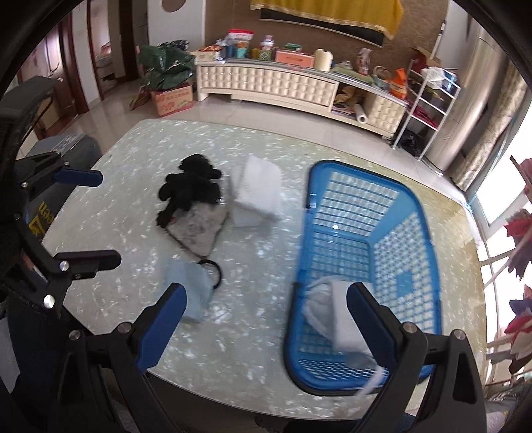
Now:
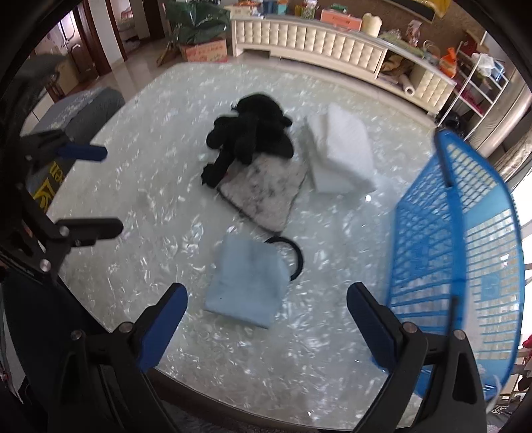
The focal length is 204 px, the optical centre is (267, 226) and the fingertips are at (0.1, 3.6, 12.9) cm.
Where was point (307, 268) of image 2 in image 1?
[226, 281]
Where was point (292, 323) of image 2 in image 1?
[217, 320]
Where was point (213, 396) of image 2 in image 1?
[167, 379]
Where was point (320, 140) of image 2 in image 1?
[236, 187]
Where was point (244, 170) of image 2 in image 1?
[184, 214]
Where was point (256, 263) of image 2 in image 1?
[189, 279]
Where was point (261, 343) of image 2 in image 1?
[196, 335]
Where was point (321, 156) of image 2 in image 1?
[233, 200]
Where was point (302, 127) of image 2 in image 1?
[228, 177]
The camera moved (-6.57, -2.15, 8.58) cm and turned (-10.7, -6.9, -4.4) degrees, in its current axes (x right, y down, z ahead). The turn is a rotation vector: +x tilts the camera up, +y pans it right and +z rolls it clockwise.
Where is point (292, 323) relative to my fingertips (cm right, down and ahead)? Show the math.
In image 1: (217, 320)
Lens distortion: too large to triangulate
Depth by eye ≈ 17.8 cm
Right of the camera ≈ 2.3 cm
Down from the camera ≈ 9.2 cm
From the fingertips = (right, down, depth) − fingertips = (2.3, 9.2, 17.8) − (0.1, 3.6, 12.9) = (2.2, 5.6, 4.9) cm
Between the fingers? no
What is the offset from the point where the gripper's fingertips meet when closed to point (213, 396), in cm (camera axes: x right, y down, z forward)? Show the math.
In image 1: (167, 379)
Lens distortion: large, but it has little effect on this depth
With the camera's turn undone = (167, 379) rotated by (10.7, 6.9, 4.4) degrees = (196, 315)
Parallax in y = 315 − 396 = -81 px
Pixels from centre = 315 − 226 = 89 px
Depth = (focal length × move down − pixels from centre × move ahead) ÷ parallax = (204 × (-2.15) − 89 × 8.58) ÷ (-81) = (-438.6 − 763.62) ÷ (-81) = -1202.22 ÷ (-81) = 14.8 cm
Right of the camera ≈ -5.5 cm
Down from the camera ≈ 17.3 cm
From the fingertips = (right, down, depth) − fingertips = (-5.5, 17.3, 14.8) − (0.1, 3.6, 12.9) = (-5.6, 13.7, 1.9) cm
Between the fingers? no
